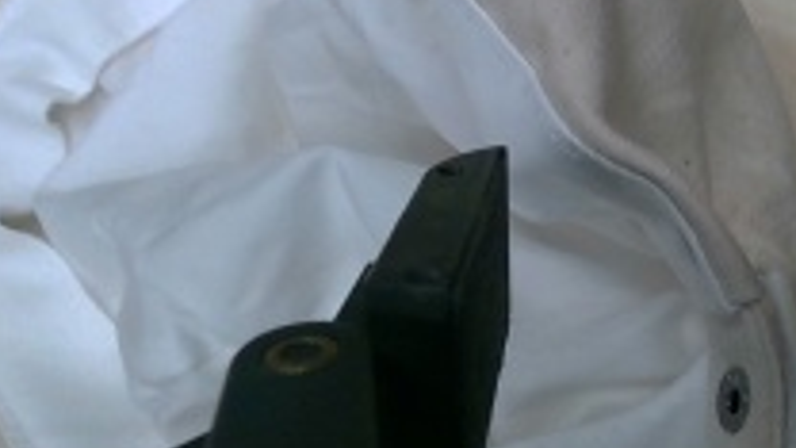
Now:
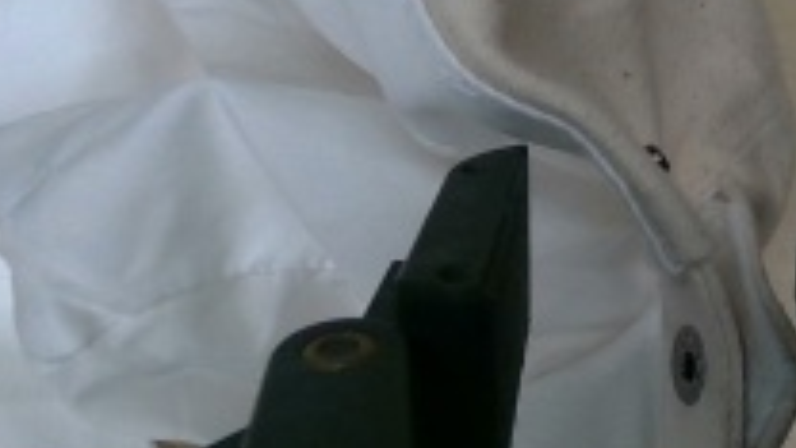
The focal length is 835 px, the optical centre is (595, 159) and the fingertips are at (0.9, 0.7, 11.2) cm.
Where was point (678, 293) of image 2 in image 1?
[728, 336]
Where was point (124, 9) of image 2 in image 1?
[243, 93]
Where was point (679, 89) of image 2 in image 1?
[725, 183]
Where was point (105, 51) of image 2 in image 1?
[221, 127]
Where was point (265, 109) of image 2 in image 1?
[375, 177]
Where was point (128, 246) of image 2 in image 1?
[243, 284]
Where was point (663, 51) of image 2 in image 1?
[714, 151]
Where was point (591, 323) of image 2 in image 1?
[640, 378]
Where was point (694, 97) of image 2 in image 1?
[737, 190]
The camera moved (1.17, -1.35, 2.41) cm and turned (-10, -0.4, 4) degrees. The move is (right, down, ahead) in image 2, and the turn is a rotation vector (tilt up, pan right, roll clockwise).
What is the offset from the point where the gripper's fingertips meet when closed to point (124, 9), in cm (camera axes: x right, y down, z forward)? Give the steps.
In image 1: (243, 93)
Lens distortion: small
Without the rotation = (243, 93) rotated by (10, 0.4, -4) degrees = (231, -31)
Parallax in x = 231 - 124 = 107 px
Pixels from centre = 231 - 595 = -364 px
Depth = (focal length * move right - pixels from centre * move ahead) / parallax = (835 * 1.17 - (-364) * 2.41) / 107 = (976.95 - (-877.24)) / 107 = 1854.19 / 107 = 17.3 cm
Right of the camera = (x - centre x) * depth / focal length = (124 - 595) * 17.3 / 835 = -9.8 cm
Down from the camera = (y - centre y) * depth / focal length = (9 - 159) * 17.3 / 835 = -3.1 cm
Offset = (right, down, depth) - fingertips = (-9.8, -3.1, 17.3) - (0.9, 0.7, 11.2) = (-10.7, -3.8, 6.1) cm
Between the fingers? no
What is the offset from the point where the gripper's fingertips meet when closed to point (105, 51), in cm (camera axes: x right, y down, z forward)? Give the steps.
In image 1: (221, 127)
Lens distortion: small
Without the rotation = (221, 127) rotated by (10, 0.4, -4) degrees = (214, 6)
Parallax in x = 214 - 105 = 109 px
Pixels from centre = 214 - 595 = -381 px
Depth = (focal length * move right - pixels from centre * move ahead) / parallax = (835 * 1.17 - (-381) * 2.41) / 109 = (976.95 - (-918.21)) / 109 = 1895.16 / 109 = 17.4 cm
Right of the camera = (x - centre x) * depth / focal length = (105 - 595) * 17.4 / 835 = -10.2 cm
Down from the camera = (y - centre y) * depth / focal length = (51 - 159) * 17.4 / 835 = -2.3 cm
Offset = (right, down, depth) - fingertips = (-10.2, -2.3, 17.4) - (0.9, 0.7, 11.2) = (-11.1, -3.0, 6.2) cm
Between the fingers? no
